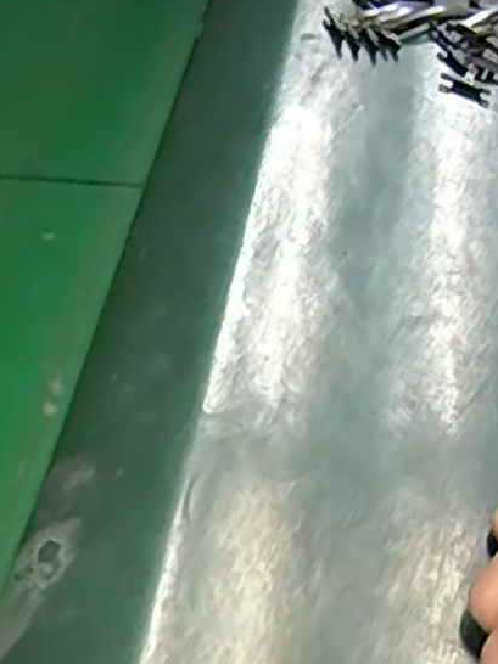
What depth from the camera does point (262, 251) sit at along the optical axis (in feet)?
0.956

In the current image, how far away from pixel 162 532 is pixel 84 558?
2.1cm

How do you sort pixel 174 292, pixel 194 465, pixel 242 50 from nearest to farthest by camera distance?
pixel 194 465
pixel 174 292
pixel 242 50

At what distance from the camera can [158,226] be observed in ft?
1.005

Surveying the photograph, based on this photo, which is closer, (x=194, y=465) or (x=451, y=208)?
(x=194, y=465)

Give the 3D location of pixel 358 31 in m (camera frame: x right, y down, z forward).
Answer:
(0.046, -0.129, 0.352)

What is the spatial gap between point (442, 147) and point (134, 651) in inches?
7.82

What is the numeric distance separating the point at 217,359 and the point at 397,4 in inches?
7.35

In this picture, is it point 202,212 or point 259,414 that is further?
point 202,212

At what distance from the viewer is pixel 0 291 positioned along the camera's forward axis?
306mm

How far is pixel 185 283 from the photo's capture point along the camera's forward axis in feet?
0.933

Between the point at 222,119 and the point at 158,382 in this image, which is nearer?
the point at 158,382

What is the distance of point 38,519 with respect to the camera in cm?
24.6

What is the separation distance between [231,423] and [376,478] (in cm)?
4.5

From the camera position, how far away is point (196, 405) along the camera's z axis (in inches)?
10.27

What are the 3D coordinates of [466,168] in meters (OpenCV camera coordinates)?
(0.081, -0.061, 0.308)

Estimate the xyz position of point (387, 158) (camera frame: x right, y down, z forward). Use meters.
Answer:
(0.052, -0.065, 0.314)

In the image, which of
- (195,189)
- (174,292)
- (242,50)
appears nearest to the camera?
(174,292)

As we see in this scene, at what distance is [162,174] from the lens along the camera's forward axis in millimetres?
327

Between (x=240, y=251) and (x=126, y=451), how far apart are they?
0.078m

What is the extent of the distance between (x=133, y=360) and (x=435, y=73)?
0.567 ft

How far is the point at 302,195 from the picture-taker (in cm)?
30.4

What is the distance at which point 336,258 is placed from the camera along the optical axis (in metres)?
0.289
